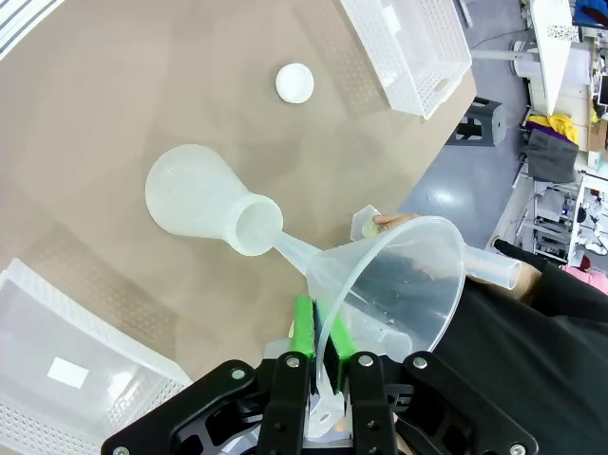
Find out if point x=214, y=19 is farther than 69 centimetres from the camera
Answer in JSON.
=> {"estimate": false}
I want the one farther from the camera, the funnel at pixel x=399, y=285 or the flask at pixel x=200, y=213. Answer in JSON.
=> {"estimate": "flask"}
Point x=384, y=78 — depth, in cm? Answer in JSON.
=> {"estimate_cm": 51}
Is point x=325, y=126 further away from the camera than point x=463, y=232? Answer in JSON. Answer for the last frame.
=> {"estimate": false}
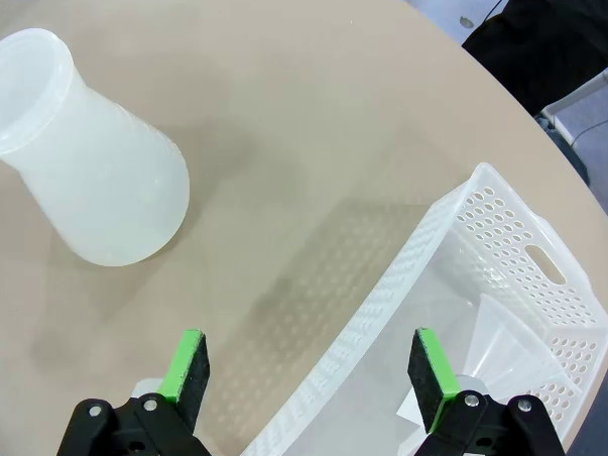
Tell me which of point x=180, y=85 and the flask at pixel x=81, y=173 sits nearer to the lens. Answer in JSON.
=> {"estimate": "flask at pixel x=81, y=173"}
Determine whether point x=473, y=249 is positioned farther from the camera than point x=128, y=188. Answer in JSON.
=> {"estimate": true}
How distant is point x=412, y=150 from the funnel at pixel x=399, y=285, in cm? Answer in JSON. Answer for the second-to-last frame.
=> {"estimate_cm": 50}
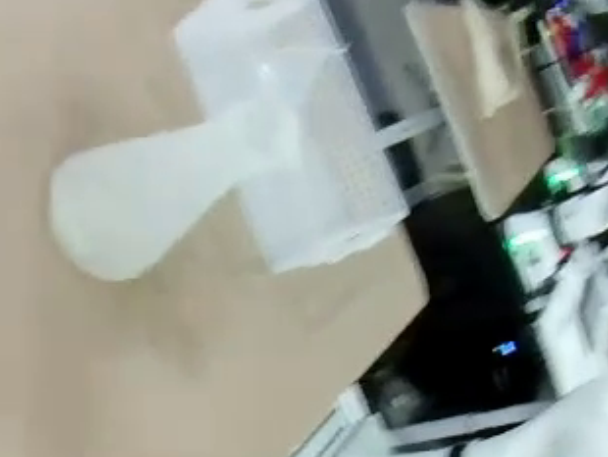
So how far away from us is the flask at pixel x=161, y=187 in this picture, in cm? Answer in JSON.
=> {"estimate_cm": 50}
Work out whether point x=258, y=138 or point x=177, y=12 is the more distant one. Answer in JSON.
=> {"estimate": "point x=177, y=12"}
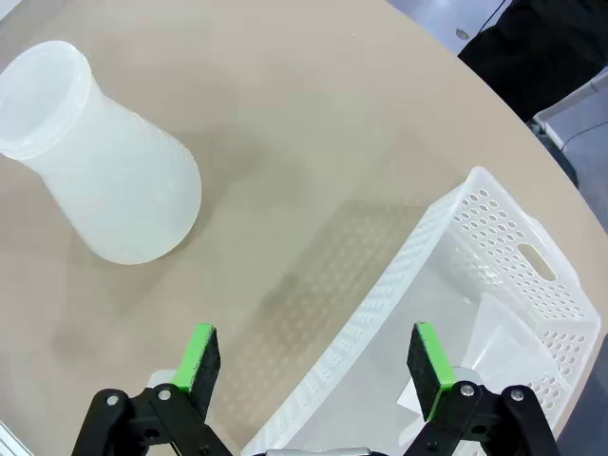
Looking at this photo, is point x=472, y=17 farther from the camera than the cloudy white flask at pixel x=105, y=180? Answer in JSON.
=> {"estimate": true}
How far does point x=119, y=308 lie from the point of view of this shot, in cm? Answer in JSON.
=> {"estimate_cm": 24}
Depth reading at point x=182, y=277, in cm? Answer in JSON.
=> {"estimate_cm": 25}
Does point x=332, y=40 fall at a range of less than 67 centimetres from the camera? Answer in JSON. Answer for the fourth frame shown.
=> {"estimate": true}
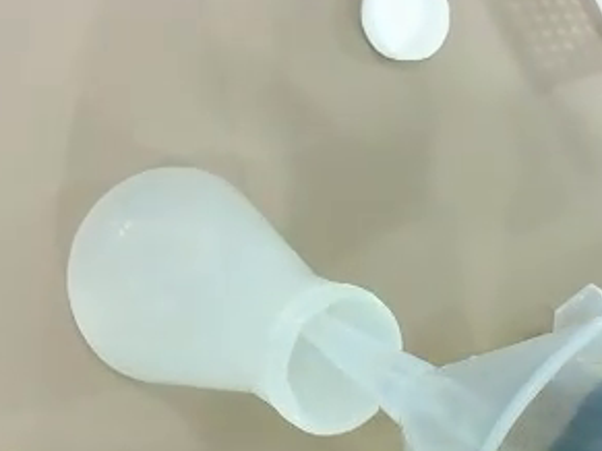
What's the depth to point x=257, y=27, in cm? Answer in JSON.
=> {"estimate_cm": 38}
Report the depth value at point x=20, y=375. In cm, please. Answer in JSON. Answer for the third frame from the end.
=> {"estimate_cm": 43}
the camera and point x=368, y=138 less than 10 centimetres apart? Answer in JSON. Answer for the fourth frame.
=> {"estimate": false}
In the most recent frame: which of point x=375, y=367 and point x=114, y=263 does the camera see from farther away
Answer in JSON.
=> {"estimate": "point x=114, y=263"}
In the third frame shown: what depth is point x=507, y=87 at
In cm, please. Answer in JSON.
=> {"estimate_cm": 229}
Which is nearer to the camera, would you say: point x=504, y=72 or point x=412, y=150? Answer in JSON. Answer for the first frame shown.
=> {"estimate": "point x=412, y=150"}
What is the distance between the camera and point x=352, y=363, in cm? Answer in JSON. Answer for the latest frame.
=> {"estimate_cm": 22}
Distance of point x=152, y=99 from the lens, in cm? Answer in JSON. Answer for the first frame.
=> {"estimate_cm": 33}
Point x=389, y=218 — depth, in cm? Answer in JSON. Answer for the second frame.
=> {"estimate_cm": 29}
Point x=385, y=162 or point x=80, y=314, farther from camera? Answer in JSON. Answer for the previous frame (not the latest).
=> {"estimate": "point x=385, y=162"}
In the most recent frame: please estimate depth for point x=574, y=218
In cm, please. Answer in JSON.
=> {"estimate_cm": 51}
